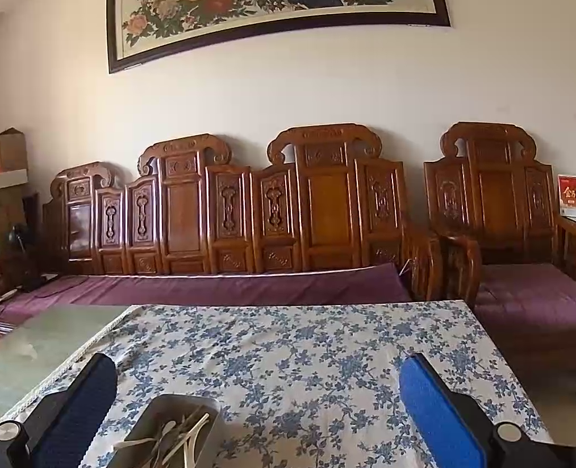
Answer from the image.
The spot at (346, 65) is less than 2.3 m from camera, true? yep
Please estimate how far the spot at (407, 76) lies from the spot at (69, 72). about 1.94 m
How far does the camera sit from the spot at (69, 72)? about 1.71 m
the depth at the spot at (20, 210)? about 1.77 m
